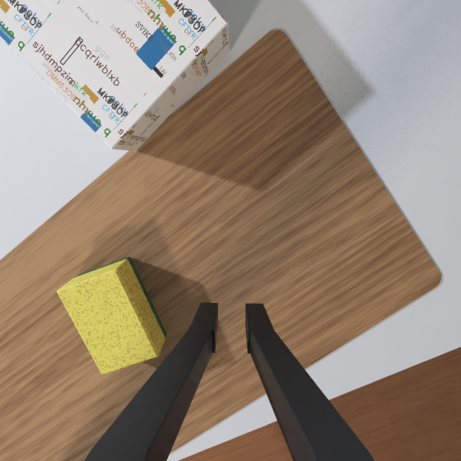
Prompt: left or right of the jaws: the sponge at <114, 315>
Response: left

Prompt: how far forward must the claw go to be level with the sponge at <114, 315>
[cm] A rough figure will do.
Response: 11 cm

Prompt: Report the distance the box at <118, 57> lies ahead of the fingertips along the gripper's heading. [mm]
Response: 86 mm

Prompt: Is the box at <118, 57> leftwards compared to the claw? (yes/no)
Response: yes

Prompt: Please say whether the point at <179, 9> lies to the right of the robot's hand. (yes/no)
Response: no

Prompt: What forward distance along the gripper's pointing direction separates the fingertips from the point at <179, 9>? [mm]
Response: 85 mm

